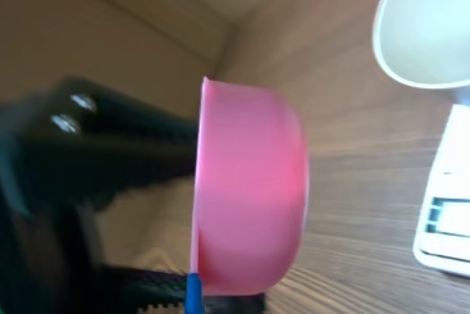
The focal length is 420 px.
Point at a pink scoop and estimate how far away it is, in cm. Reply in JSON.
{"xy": [252, 157], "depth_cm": 11.0}
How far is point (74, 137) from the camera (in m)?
0.114
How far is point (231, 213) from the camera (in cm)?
10.7
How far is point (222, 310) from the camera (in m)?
0.170
